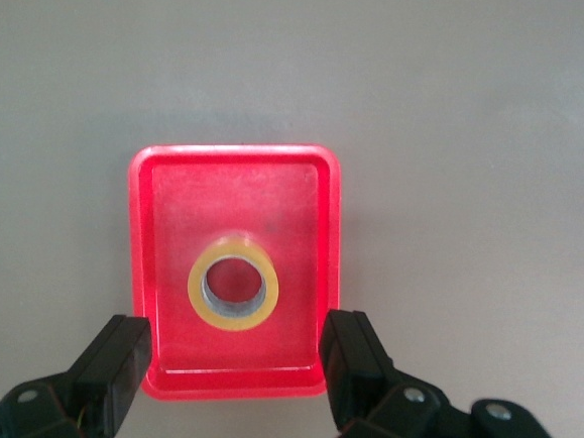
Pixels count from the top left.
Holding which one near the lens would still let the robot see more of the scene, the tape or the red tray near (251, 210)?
the tape
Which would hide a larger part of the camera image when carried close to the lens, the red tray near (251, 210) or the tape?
the red tray
